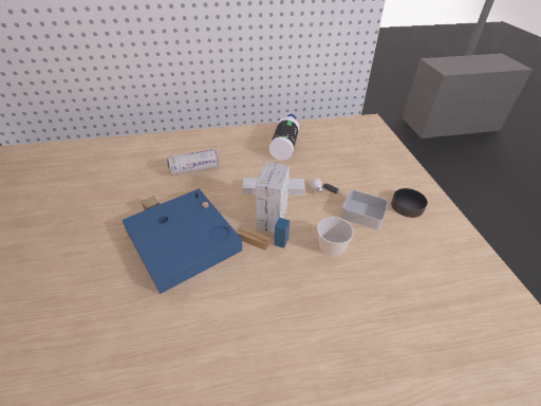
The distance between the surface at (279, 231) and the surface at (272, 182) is 10 centimetres.
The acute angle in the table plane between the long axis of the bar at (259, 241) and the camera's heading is 64 deg.
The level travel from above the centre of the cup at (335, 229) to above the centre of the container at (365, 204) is 14 centimetres.
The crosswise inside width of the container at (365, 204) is 7 centimetres.
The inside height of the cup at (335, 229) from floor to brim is 5 centimetres.
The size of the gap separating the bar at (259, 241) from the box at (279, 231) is 1 centimetre.
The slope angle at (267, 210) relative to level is 90 deg.
